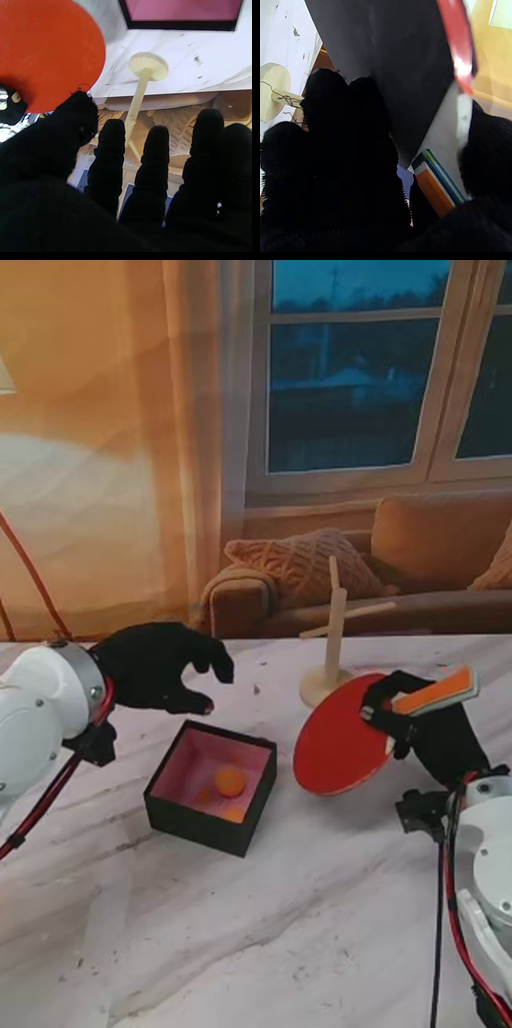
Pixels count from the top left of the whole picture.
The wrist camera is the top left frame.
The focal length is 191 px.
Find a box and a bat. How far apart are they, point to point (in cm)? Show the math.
Box: pixel (179, 24), depth ≈ 22.2 cm
Bat: pixel (28, 53), depth ≈ 21.1 cm
Offset in the image plane ≈ 17.4 cm
Depth offset = 22.2 - 21.1 = 1.1 cm
Distance = sqrt(offset in the image plane^2 + depth offset^2) = sqrt(17.4^2 + 1.1^2) = 17.4 cm
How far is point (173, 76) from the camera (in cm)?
44.4
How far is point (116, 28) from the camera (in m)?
0.352
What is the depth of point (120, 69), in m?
0.476
